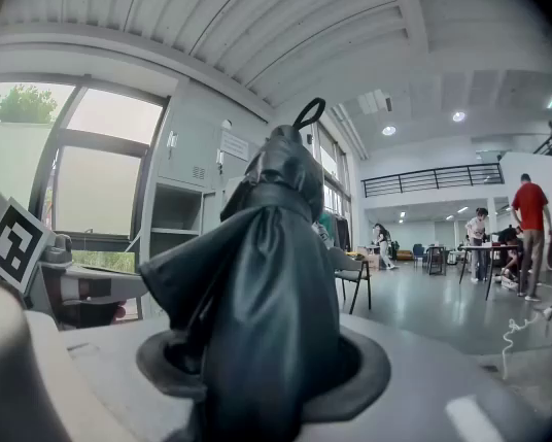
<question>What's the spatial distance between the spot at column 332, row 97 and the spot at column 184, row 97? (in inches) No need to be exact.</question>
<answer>~59 in</answer>
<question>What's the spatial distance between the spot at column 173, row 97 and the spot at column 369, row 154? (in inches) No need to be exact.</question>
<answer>~231 in</answer>
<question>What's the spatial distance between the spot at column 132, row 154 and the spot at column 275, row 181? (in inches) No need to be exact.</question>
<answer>~65 in</answer>
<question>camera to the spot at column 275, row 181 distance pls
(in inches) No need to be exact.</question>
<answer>~4 in</answer>
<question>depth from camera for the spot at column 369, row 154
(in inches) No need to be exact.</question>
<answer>~194 in</answer>
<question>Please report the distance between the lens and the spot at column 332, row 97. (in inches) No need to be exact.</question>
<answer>~56 in</answer>
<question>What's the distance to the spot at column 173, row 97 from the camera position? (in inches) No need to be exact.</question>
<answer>~41 in</answer>
